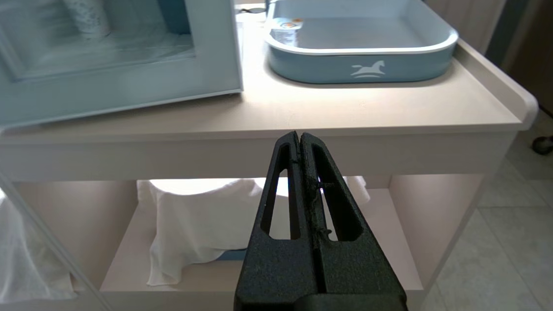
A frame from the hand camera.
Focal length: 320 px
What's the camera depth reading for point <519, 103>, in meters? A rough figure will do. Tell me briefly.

It's roughly 0.46 m from the lens.

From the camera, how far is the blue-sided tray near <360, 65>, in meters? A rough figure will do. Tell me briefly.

I'd say 0.53 m.

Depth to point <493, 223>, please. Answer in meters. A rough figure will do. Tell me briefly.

I'd estimate 1.38 m.

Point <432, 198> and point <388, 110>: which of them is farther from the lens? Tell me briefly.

Farther: point <432, 198>

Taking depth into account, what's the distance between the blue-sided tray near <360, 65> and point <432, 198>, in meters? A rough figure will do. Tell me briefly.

Around 0.37 m.

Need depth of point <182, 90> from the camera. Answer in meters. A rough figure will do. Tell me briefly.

Depth: 0.50 m.

